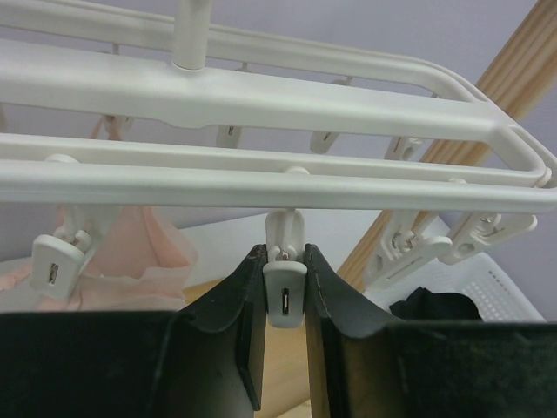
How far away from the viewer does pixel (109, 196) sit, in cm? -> 9.5 cm
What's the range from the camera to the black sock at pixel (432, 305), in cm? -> 64.6 cm
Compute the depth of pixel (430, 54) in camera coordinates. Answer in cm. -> 62.1 cm
